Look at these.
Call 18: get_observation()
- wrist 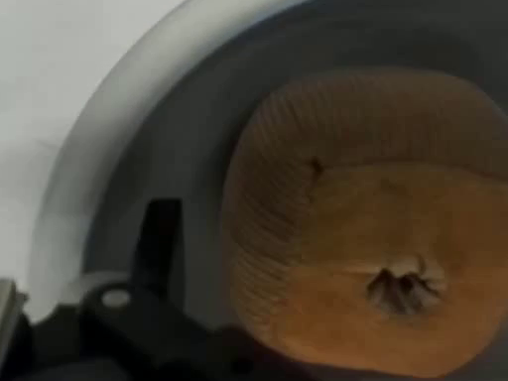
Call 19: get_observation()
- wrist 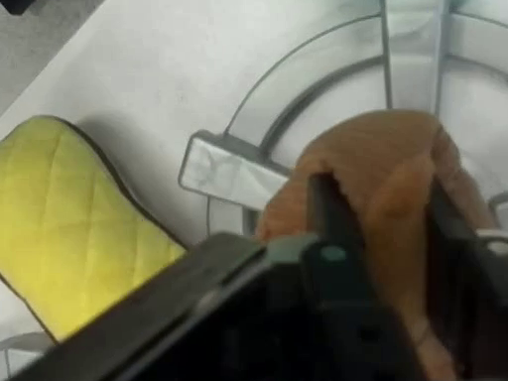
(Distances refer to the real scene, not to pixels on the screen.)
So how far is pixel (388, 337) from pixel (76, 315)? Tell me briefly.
Close to 145 millimetres.
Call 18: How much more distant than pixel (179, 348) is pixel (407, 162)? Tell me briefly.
33 millimetres behind.
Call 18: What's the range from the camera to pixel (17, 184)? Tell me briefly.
Its depth is about 150 millimetres.
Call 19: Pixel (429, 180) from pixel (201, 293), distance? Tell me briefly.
Somewhere around 66 millimetres.
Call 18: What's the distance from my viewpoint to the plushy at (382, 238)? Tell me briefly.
139 millimetres or so.
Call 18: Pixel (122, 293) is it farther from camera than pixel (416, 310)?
No.
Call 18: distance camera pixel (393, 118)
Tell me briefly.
That's 138 millimetres.
